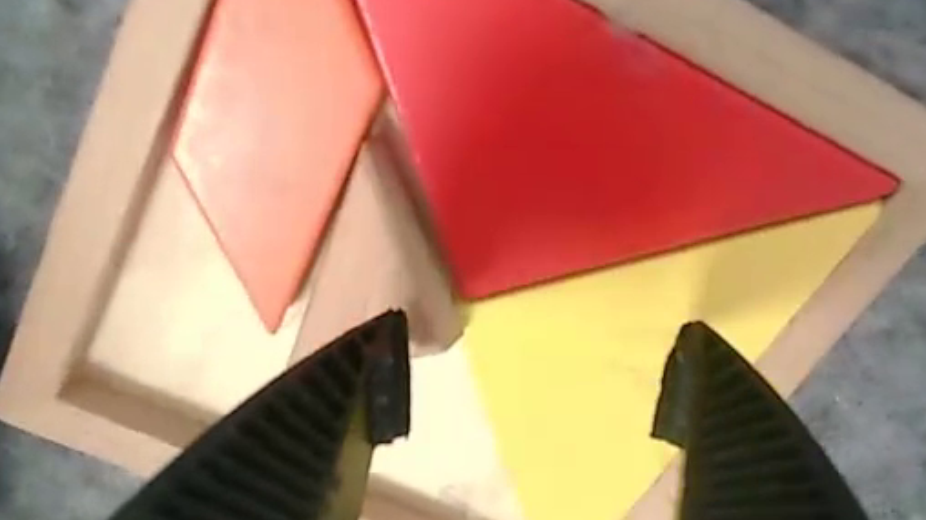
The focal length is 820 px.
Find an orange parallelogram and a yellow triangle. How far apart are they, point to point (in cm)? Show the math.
Orange parallelogram: at (276, 83), depth ≈ 12.6 cm
Yellow triangle: at (642, 354), depth ≈ 14.4 cm
Gap across the image ≈ 7.5 cm
Depth gap = 14.4 - 12.6 = 1.8 cm
Total distance = sqrt(gap across the image^2 + depth gap^2) = sqrt(7.5^2 + 1.8^2) = 7.7 cm
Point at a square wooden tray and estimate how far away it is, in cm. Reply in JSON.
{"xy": [152, 103], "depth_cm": 12.7}
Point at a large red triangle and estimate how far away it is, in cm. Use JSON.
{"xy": [571, 135], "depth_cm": 12.6}
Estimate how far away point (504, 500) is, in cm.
16.3
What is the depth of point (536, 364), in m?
0.15
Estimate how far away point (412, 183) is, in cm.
13.5
